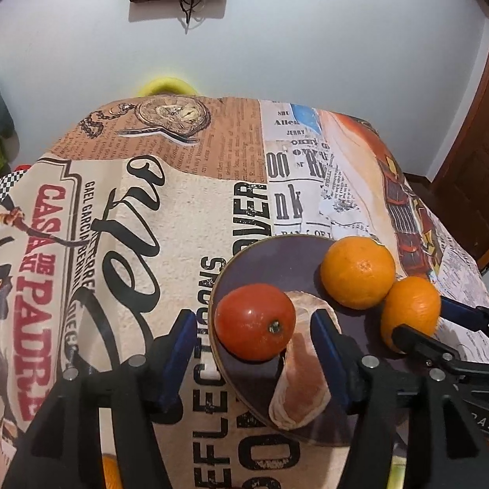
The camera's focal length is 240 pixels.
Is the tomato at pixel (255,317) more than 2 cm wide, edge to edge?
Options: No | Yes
Yes
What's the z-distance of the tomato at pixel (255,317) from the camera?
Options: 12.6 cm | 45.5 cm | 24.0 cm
12.6 cm
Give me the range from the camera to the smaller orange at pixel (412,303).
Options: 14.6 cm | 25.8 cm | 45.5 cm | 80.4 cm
14.6 cm
